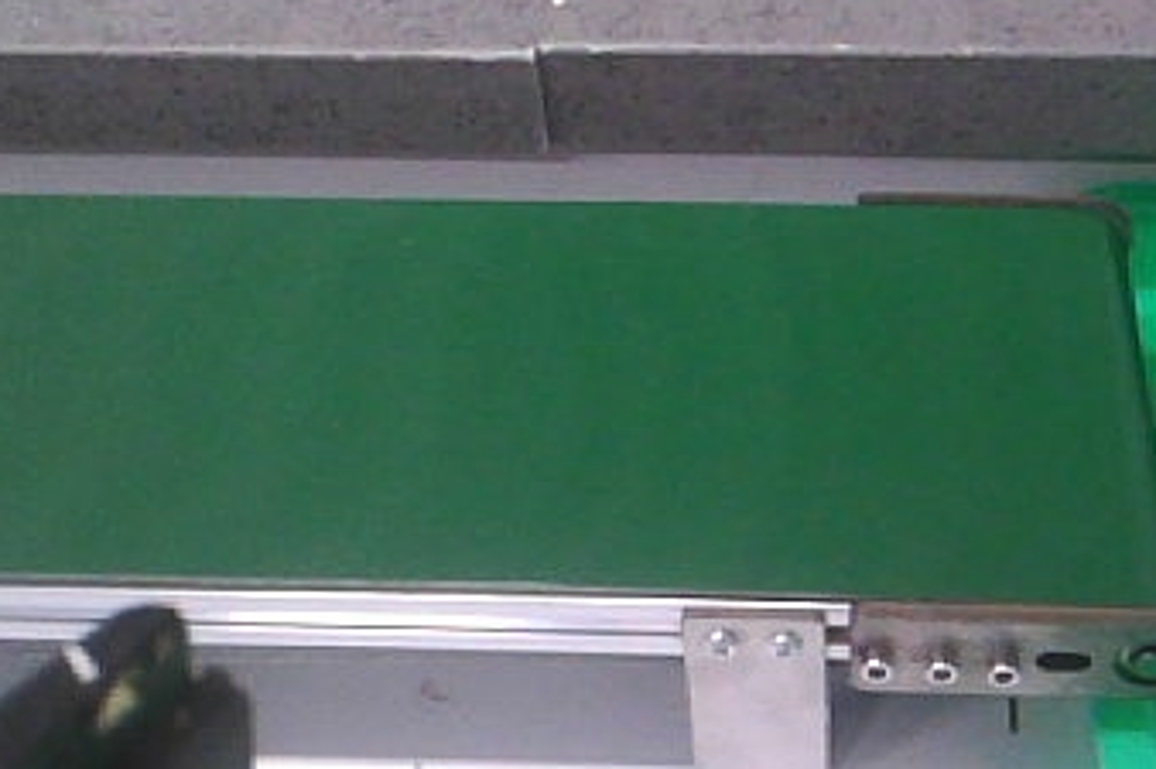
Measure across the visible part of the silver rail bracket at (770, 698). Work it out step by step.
True span ~ 3.4 cm
Edges: (689, 698), (829, 698)
Span in the image = 829 - 689 = 140 px
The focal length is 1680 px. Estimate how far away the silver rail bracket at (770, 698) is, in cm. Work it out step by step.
Depth = focal length * true span / span in the image = 1680 * 3.4 / 140 = 40.8 cm
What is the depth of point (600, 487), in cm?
41.6
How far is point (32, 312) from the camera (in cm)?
47.3
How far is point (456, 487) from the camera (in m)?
0.418
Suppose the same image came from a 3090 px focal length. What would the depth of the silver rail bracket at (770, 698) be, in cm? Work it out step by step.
Depth = focal length * true span / span in the image = 3090 * 3.4 / 140 = 75.0 cm
